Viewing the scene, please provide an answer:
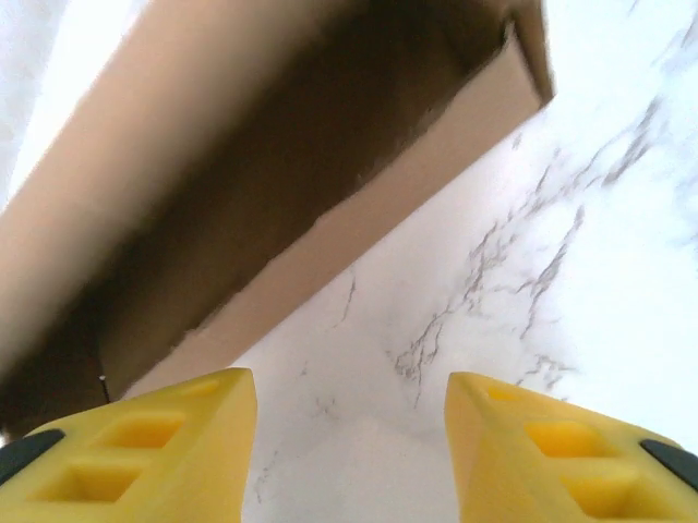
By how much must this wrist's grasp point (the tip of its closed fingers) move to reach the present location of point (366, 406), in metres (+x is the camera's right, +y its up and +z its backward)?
(0.007, -0.028, -0.072)

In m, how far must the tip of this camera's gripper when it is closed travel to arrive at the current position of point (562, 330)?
0.079

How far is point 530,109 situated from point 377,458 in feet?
0.455

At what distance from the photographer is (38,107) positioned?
40.4cm

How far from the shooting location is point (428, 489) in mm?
149

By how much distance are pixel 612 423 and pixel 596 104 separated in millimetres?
115

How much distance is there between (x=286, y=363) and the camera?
0.192 metres

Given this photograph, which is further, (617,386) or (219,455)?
(617,386)

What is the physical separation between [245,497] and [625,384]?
0.160 meters

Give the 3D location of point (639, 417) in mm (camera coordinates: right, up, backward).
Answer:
(84, -45, -121)

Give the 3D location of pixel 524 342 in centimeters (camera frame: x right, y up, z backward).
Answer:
(5.8, -2.8, -14.1)

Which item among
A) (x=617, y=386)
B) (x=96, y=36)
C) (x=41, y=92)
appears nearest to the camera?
(x=617, y=386)

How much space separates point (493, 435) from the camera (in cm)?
6.6

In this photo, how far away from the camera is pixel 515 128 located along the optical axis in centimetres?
15.4

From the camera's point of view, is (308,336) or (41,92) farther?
(41,92)

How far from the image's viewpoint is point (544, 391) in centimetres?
13.5

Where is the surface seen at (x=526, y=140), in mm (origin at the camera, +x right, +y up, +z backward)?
(64, 43, -152)

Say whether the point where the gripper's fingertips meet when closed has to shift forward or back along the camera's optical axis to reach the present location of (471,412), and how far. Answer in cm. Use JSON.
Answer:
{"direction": "back", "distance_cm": 1.8}

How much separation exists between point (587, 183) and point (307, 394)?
5.29 inches

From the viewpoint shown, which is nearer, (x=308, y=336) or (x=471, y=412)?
(x=471, y=412)

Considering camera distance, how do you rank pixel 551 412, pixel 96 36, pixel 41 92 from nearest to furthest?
pixel 551 412
pixel 96 36
pixel 41 92

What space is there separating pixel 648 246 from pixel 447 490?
102 mm

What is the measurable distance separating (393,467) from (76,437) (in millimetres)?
121

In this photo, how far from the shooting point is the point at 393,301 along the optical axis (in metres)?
0.169

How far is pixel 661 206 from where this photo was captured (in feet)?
0.417

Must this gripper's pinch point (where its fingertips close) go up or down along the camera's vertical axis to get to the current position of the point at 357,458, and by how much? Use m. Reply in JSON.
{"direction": "down", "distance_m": 0.048}

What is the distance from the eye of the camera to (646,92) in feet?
0.441
